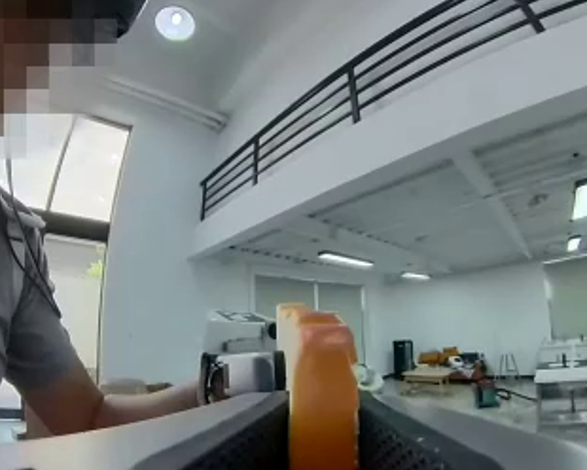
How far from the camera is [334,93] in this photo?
8.413ft

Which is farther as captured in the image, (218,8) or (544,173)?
(218,8)

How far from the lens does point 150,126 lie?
4341mm

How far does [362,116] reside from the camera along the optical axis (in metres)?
2.399

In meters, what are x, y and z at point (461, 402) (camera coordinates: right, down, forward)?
(3.004, 3.007, 4.145)

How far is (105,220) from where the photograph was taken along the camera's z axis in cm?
375.0

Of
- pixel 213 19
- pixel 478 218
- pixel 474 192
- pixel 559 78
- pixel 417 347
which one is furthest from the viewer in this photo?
pixel 417 347

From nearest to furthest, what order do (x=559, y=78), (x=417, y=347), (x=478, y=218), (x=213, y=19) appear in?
(x=559, y=78) → (x=478, y=218) → (x=213, y=19) → (x=417, y=347)

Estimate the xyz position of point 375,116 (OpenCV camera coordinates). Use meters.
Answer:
(0.574, -0.849, 1.917)

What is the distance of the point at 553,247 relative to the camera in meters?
4.404

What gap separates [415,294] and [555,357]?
367.0 centimetres

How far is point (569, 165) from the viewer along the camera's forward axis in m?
1.980

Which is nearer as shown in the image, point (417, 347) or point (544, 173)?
point (544, 173)

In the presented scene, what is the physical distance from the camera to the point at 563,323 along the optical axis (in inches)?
175.38

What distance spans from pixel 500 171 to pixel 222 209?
3064 millimetres

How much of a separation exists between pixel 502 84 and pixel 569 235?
15.015 feet

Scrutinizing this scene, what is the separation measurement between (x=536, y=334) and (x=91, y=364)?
8.135 meters

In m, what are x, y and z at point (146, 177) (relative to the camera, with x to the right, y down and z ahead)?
(-2.233, -0.896, 4.127)

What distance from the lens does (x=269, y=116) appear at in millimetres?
3649

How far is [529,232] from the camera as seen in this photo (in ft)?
12.437

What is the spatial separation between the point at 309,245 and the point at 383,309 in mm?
3873

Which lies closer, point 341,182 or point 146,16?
point 341,182

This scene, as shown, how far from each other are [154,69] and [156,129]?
1078mm
